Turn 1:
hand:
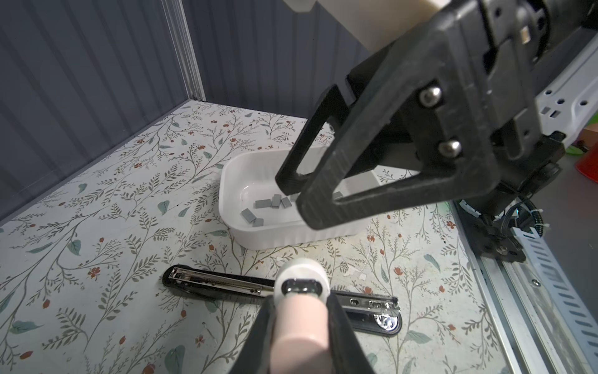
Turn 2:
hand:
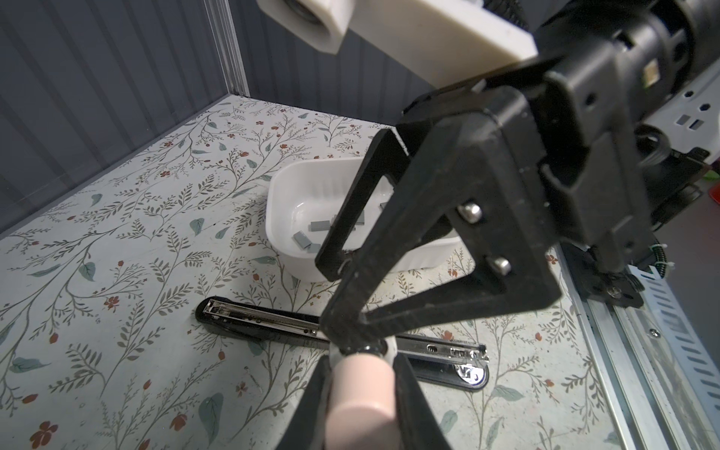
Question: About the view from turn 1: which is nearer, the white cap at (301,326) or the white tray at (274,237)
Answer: The white cap, I think.

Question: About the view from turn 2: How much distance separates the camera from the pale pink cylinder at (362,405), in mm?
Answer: Close to 68 millimetres.

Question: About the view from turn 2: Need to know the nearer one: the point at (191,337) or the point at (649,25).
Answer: The closer one is the point at (649,25).

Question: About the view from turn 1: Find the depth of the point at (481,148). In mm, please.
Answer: 82 millimetres from the camera.

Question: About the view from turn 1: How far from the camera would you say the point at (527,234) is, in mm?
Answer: It's 354 millimetres away.

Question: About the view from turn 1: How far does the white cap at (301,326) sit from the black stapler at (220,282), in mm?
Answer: About 214 millimetres apart.

